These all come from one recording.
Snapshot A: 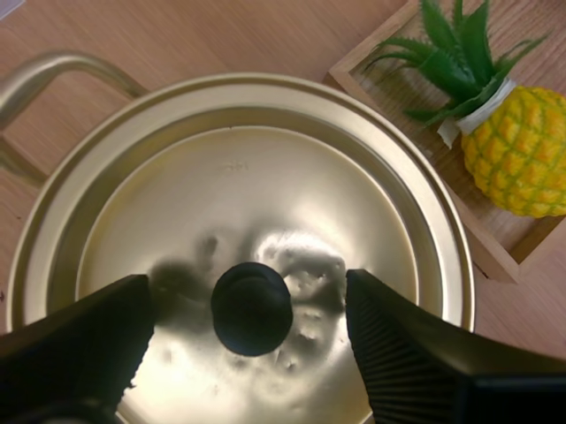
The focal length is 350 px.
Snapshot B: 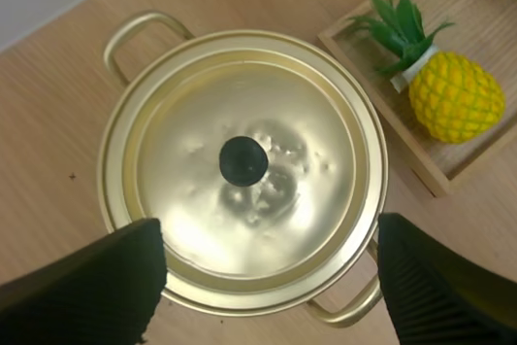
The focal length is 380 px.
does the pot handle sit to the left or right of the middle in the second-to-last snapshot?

Left

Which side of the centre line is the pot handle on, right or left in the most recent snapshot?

Left

